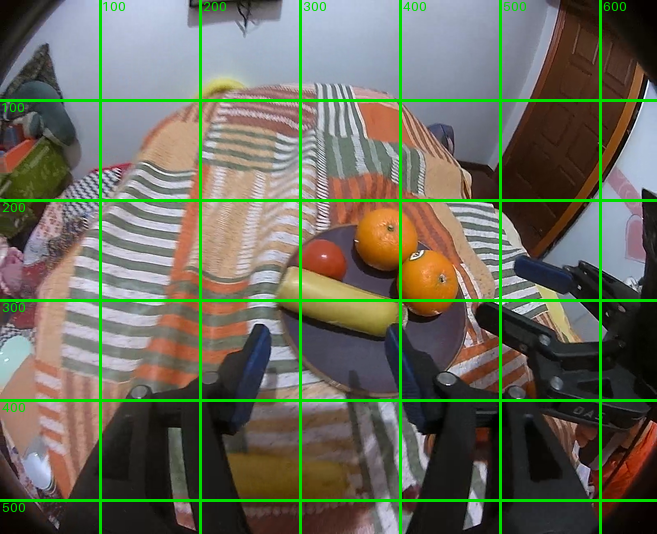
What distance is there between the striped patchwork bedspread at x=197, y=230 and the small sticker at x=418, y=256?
9.7 inches
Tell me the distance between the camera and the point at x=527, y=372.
8.2 inches
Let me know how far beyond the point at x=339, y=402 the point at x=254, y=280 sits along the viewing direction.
2.1 inches
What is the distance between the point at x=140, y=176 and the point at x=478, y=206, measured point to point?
21.3 inches
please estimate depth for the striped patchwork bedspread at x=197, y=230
10.7 inches
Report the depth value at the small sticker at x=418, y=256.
8.9 inches
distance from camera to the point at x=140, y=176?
10.0 inches
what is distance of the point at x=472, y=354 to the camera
8.6 inches
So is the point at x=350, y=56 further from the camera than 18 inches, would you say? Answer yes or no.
yes
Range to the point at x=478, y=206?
15.2 inches
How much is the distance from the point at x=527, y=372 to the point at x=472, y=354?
3.8 inches
